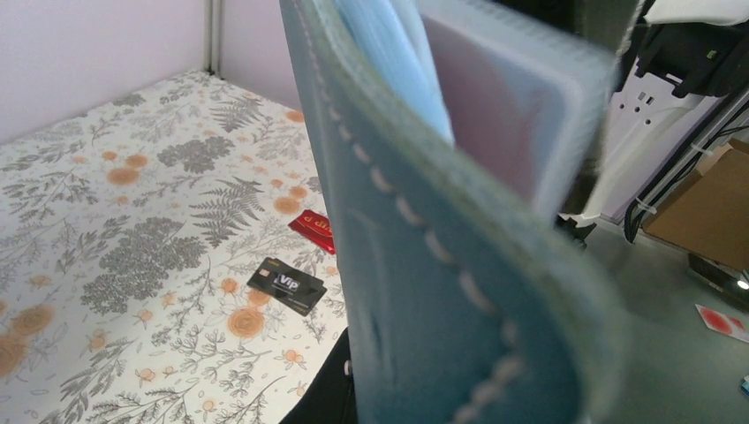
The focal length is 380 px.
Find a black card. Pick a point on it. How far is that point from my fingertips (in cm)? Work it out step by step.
Where the fingertips would meet: at (383, 349), depth ≈ 9.5 cm
Black card: at (292, 286), depth ≈ 49.5 cm
Ahead = object depth - fingertip depth = 49.5 - 9.5 = 40.0 cm
Right of the fingertips ≈ -11.0 cm
Down from the fingertips ≈ 6.3 cm
Distance = sqrt(ahead^2 + right^2 + down^2) = sqrt(40.0^2 + (-11.0)^2 + 6.3^2) = 42.0 cm
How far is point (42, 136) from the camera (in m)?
0.568
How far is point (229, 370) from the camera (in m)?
0.395
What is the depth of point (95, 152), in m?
0.574
